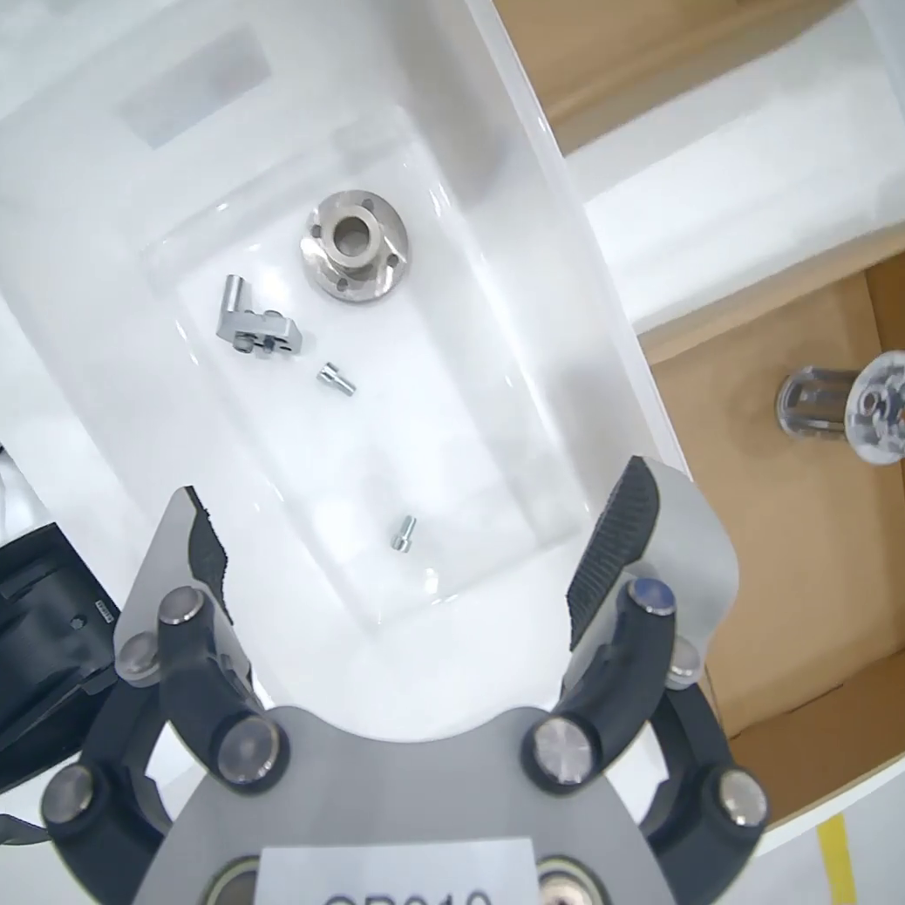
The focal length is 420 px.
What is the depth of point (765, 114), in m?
0.231
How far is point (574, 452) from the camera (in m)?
0.264
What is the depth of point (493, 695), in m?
0.293
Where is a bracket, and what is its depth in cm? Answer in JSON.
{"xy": [257, 318], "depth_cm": 22.6}
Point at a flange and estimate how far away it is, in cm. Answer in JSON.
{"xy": [355, 246], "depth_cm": 21.8}
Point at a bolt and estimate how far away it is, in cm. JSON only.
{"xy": [337, 379], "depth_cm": 24.6}
